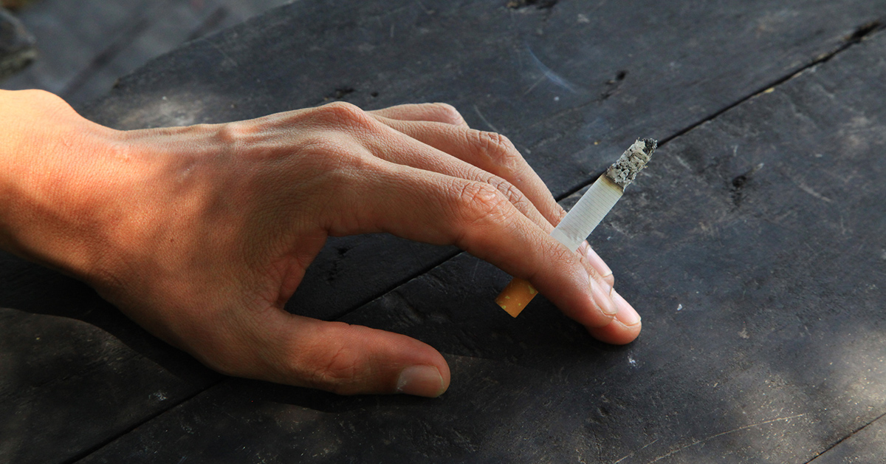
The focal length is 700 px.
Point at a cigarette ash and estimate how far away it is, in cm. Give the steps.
Location: (632, 162)
Edges: (613, 181), (653, 140)
Span in pixels = √((653 - 613)² + (181 - 140)²) = 57 px
Real span ≈ 1.7 cm
Depth = focal length · real span / span in pixels = 700 · 1.7 / 57 = 20.9 cm
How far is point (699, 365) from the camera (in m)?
0.23
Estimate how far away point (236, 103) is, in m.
0.30
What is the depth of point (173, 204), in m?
0.23
